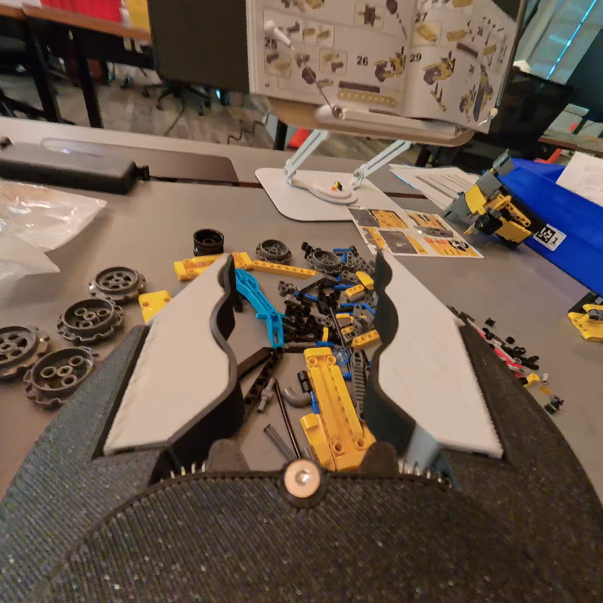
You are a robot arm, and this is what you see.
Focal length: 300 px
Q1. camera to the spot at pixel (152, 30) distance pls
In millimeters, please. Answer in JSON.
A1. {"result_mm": 229}

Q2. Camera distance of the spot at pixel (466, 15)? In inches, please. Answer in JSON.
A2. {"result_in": 12.4}

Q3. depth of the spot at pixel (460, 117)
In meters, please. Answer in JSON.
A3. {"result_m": 0.372}

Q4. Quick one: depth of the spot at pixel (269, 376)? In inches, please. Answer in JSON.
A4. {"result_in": 8.7}

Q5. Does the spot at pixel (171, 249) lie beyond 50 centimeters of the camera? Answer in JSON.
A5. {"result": false}

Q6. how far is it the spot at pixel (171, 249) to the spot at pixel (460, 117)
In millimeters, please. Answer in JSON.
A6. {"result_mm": 389}

